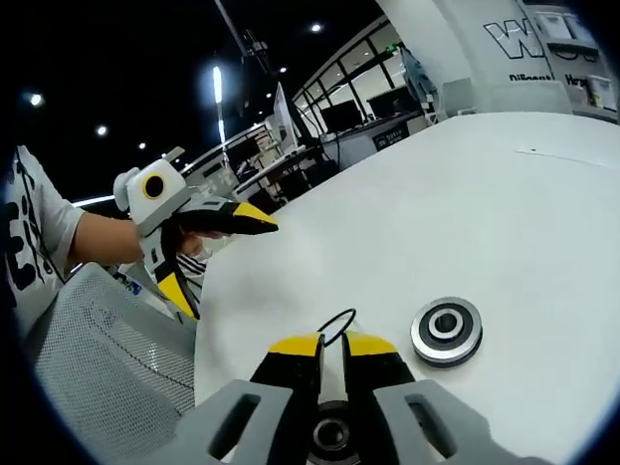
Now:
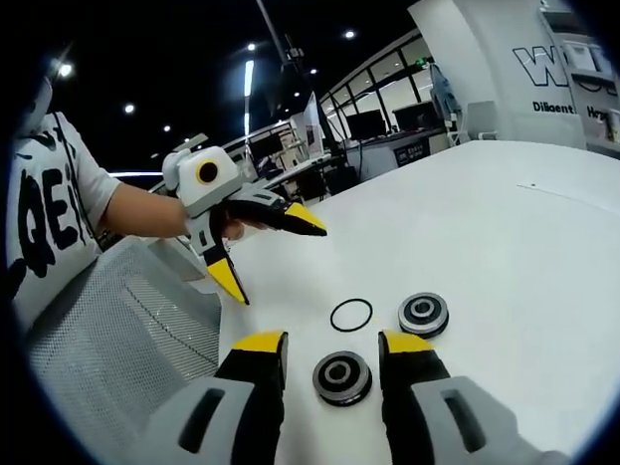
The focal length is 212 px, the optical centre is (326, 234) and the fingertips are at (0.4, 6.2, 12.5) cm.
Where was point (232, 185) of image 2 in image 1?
[181, 197]
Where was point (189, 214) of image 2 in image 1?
[142, 233]
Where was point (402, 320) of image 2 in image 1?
[417, 345]
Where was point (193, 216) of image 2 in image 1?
[146, 234]
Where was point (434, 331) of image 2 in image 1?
[464, 356]
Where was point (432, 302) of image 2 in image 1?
[459, 313]
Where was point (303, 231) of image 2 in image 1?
[254, 230]
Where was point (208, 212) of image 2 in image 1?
[160, 228]
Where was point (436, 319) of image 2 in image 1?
[466, 339]
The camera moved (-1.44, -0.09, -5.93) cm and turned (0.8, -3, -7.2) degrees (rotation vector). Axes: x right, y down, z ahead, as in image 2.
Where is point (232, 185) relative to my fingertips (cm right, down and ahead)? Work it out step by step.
Same point in image 1: (181, 197)
Lens distortion: too large to triangulate
Depth ~ 22.8 cm
Right of the camera ~ -11.1 cm
Down from the camera ~ -5.8 cm
Offset = (right, down, depth) - fingertips = (-11.1, -5.8, 22.8) - (0.4, 6.2, 12.5) = (-11.5, -12.0, 10.3) cm
Would the fingertips close on that exact spot? no
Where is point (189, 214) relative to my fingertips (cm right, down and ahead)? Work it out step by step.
Same point in image 1: (142, 233)
Lens distortion: too large to triangulate
Depth ~ 20.2 cm
Right of the camera ~ -15.4 cm
Down from the camera ~ -2.3 cm
Offset = (right, down, depth) - fingertips = (-15.4, -2.3, 20.2) - (0.4, 6.2, 12.5) = (-15.8, -8.5, 7.7) cm
Would the fingertips close on that exact spot? no
